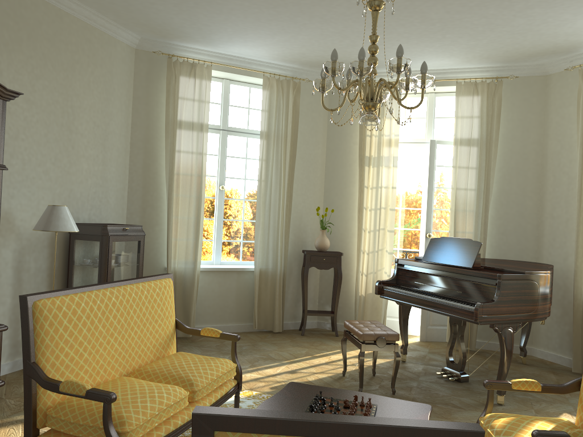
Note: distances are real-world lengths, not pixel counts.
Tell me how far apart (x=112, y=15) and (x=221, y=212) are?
274cm

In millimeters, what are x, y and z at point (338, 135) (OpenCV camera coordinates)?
(667, -1176, 7167)

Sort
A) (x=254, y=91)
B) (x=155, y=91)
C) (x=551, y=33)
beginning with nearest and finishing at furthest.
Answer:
(x=551, y=33) < (x=155, y=91) < (x=254, y=91)

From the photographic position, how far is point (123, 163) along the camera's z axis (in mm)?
5975

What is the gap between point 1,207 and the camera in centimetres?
447

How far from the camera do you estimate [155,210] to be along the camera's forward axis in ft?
20.4

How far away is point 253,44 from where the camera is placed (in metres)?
6.04

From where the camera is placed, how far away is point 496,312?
432 centimetres

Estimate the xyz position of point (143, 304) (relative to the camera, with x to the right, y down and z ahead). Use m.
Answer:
(-0.97, 0.57, 3.31)

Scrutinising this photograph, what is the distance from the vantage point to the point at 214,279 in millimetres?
6561

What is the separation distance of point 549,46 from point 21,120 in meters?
5.51

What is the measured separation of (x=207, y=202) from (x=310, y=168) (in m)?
1.52

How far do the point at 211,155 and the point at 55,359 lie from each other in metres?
4.52

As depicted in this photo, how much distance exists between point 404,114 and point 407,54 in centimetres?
121

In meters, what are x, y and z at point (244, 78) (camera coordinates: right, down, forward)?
(-0.64, -1.89, 6.83)

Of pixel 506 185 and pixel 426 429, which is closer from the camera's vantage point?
pixel 426 429

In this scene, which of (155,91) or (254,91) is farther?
(254,91)

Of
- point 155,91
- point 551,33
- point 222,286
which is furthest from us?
point 222,286

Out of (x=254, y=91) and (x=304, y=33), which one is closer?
(x=304, y=33)

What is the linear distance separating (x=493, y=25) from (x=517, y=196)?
224cm

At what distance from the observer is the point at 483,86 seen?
6.37 metres

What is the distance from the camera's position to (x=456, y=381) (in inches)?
199

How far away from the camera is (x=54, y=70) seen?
4947mm
